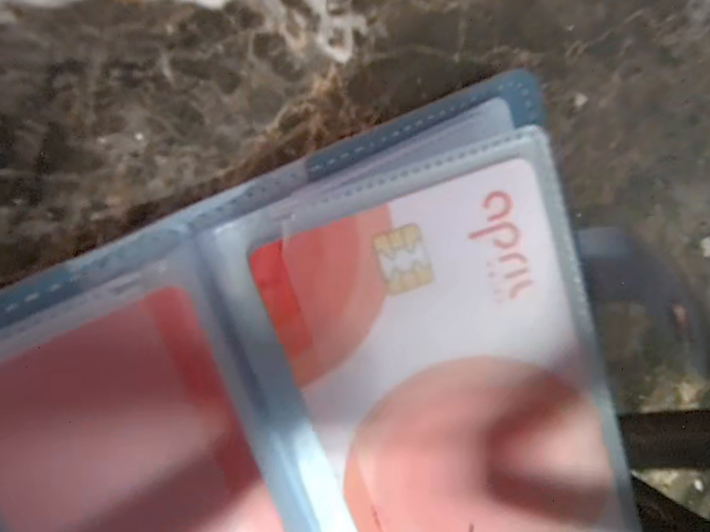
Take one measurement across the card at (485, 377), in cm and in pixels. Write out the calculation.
Actual size ≈ 5.5 cm
Edge pixels: (318, 435), (585, 343)
Apparent size = √((585 − 318)² + (435 − 343)²) = 282 px
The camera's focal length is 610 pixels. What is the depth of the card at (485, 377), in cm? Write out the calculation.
Depth = focal length × actual size / apparent size = 610 × 5.5 / 282 = 11.9 cm
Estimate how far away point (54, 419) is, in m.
0.096
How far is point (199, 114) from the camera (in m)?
0.112
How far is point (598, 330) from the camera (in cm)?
16.9
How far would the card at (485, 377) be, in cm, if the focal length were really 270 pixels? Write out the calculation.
Depth = focal length × actual size / apparent size = 270 × 5.5 / 282 = 5.3 cm
